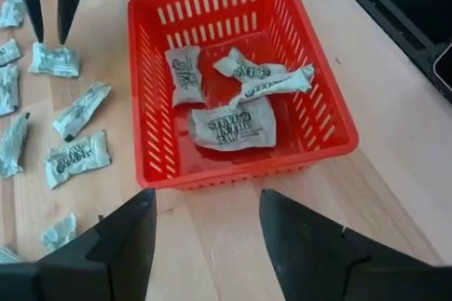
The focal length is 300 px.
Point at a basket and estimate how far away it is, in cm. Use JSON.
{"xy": [214, 14], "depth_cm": 23.5}
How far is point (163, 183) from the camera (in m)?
0.157
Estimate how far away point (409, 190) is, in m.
0.180
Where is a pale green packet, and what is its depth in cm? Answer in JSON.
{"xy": [16, 132], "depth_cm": 25.4}
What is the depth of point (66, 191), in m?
0.233
